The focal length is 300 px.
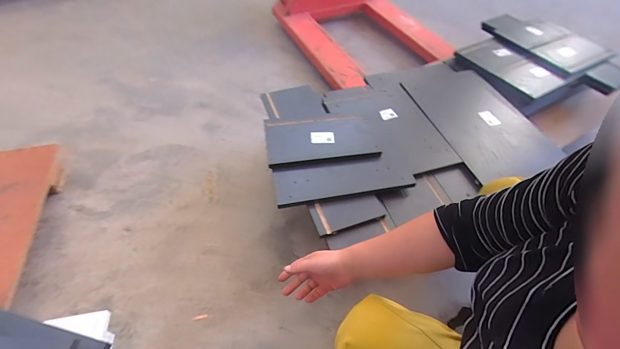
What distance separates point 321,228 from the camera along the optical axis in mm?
678

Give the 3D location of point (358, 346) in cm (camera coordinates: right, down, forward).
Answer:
(7.0, 25.2, 43.1)

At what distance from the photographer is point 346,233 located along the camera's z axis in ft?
2.264

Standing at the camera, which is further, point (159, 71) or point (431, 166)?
point (159, 71)

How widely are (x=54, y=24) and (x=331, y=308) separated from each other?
5.990 ft

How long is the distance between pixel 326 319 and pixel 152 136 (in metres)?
0.872

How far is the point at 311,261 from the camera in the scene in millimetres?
540

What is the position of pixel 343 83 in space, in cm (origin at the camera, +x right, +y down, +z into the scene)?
(14.4, -38.6, 125.6)

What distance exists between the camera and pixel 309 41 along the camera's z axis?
1313 mm

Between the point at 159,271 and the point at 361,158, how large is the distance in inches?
24.66

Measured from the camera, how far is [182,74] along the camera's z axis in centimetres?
127.7

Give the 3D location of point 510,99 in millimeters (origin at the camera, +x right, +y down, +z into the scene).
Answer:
(664, -247, 978)

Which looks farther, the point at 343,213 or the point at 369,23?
the point at 369,23

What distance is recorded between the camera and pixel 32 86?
1188mm

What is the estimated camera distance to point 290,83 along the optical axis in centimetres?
138.4

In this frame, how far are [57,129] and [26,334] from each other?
3.162 feet

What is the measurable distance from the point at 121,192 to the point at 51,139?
40.5 centimetres

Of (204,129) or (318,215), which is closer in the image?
(318,215)

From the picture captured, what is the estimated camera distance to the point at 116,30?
4.727 ft

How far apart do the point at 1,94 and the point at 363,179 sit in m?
1.425

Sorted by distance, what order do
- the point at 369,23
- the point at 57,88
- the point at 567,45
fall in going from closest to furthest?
the point at 567,45, the point at 57,88, the point at 369,23

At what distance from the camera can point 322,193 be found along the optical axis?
714mm

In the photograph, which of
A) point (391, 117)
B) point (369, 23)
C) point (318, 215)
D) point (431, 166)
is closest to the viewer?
point (318, 215)
